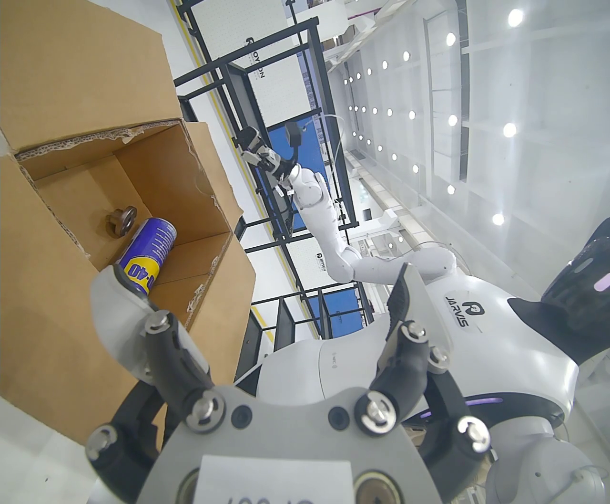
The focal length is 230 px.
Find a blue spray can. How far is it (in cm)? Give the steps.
Location: (147, 253)
Edge pixels: (132, 243), (163, 262)
Size in the image = sqrt((163 - 132)^2 + (262 - 243)^2) = 36 px
Real size: about 5.7 cm
Distance from the camera = focal length * real size / size in the image = 230 * 5.7 / 36 = 36.4 cm
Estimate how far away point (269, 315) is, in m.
2.689
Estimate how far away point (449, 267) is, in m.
0.538
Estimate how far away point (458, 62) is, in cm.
374.0
